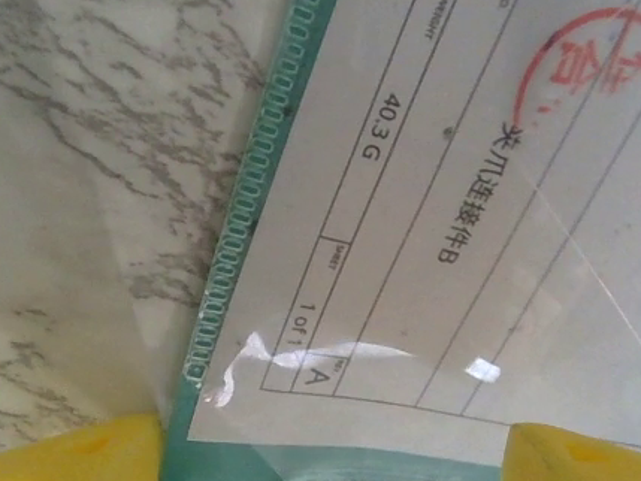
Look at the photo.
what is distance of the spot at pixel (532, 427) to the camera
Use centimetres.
8
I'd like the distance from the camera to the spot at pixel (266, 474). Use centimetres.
10
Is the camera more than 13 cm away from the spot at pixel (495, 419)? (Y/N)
N
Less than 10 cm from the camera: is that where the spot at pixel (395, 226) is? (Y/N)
Y
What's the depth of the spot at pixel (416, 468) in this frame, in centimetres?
11
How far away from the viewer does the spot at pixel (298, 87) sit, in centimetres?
7
